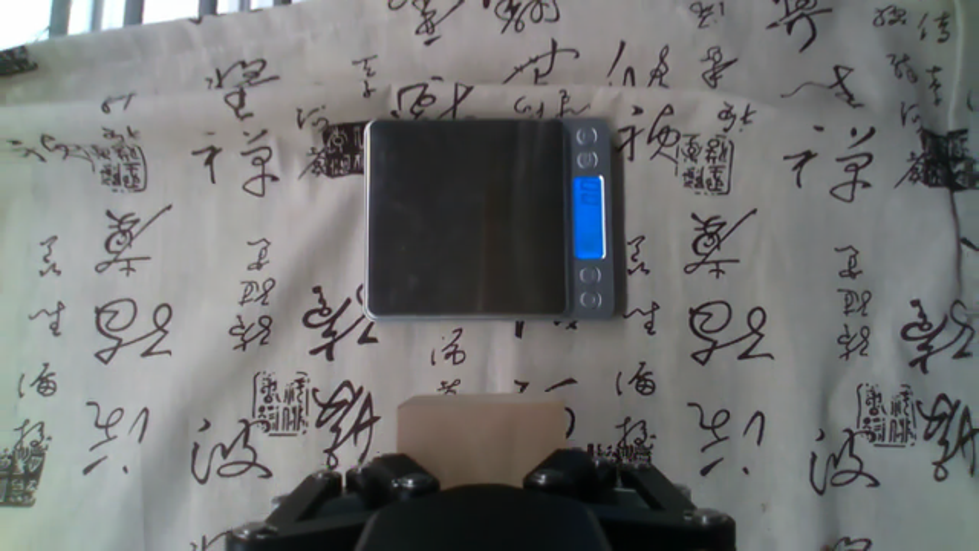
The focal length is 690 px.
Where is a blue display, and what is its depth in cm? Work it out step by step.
Location: (586, 185)
Opposite edges: (587, 176), (589, 259)
Span in pixels = √((589 − 587)² + (259 − 176)²) = 83 px
Physical span ≈ 4.2 cm
Distance from the camera = focal length × physical span ÷ span in pixels = 690 × 4.2 ÷ 83 = 34.9 cm
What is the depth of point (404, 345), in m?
0.35
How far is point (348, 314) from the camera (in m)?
0.35
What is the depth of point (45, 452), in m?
0.34
